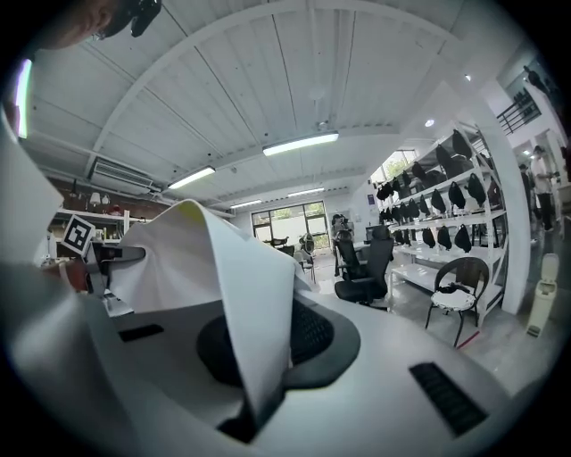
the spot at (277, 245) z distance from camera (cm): 215.4
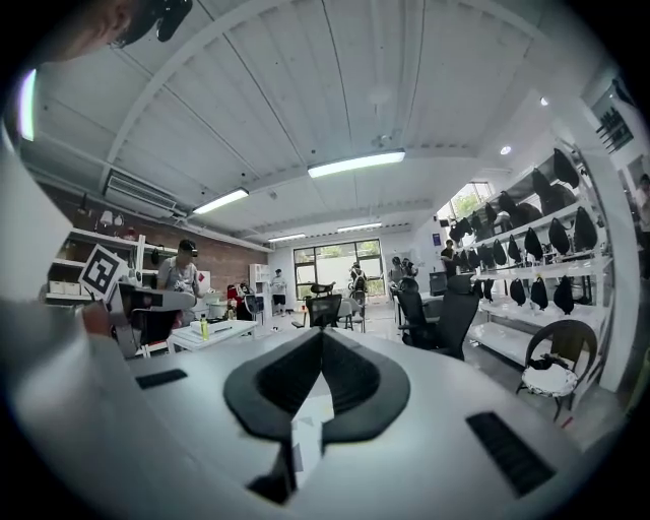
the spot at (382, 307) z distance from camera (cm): 450.6
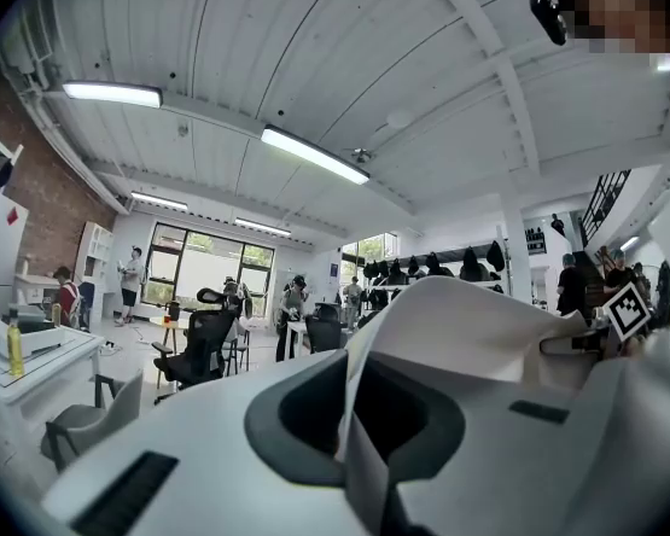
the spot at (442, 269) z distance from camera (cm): 192.4
